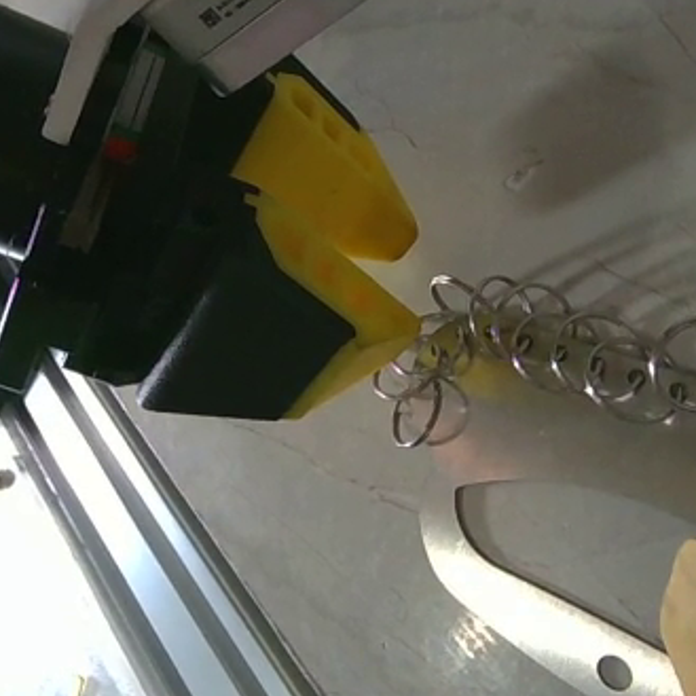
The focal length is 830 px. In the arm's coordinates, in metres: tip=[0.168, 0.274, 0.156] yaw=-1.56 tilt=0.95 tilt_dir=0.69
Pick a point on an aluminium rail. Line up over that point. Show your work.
Aluminium rail: pixel (185, 618)
Going straight down, the gripper lands at: (652, 524)
Error right in the picture ≈ -0.165 m
Error up in the picture ≈ -0.038 m
Picture right, in the arm's axes = (cos(yaw), sin(yaw)) = (cos(-1.56), sin(-1.56)) = (0.011, -1.000)
Picture up, in the arm's axes = (-sin(yaw), cos(yaw)) = (1.000, 0.011)
Move = error right × picture right + error up × picture up = -0.165 × (0.011, -1.000) + (-0.038) × (1.000, 0.011) = (-0.040, 0.165) m
Goal = tip + move = (0.168, 0.274) + (-0.040, 0.165) = (0.128, 0.439) m
Distance to move = √((-0.040)² + 0.165²) = 0.170 m
Lined up before moving (within 0.02 m)? 0.170 ≥ 0.02, so no
